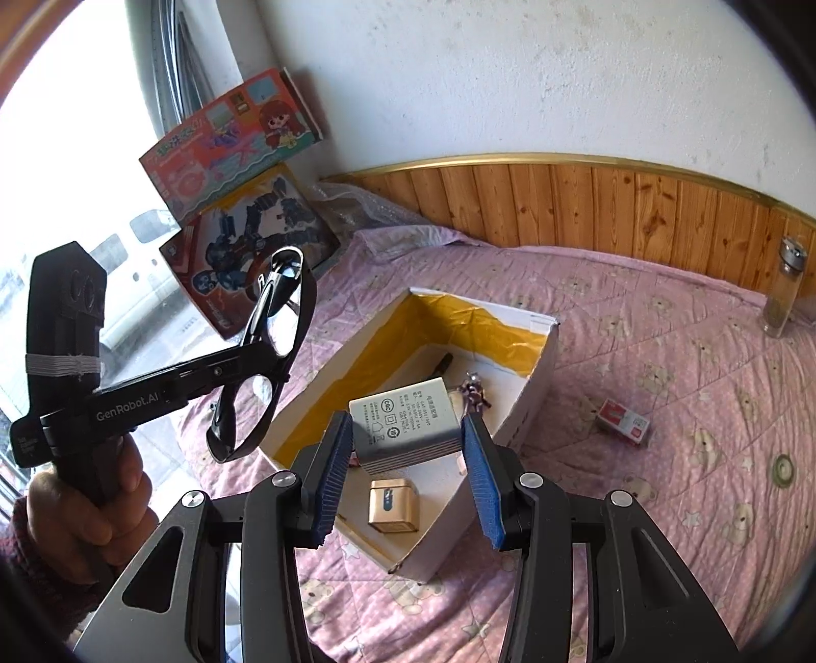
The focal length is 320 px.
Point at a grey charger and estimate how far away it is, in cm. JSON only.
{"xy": [403, 424], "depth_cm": 12.0}
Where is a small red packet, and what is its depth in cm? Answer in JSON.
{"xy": [623, 422], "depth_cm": 30.4}
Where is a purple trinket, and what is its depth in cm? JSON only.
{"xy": [475, 393], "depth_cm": 40.1}
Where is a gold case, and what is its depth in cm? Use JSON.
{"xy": [393, 505], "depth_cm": 29.3}
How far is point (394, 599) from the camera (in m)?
0.247
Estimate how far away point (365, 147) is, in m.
0.766
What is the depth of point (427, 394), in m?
0.127
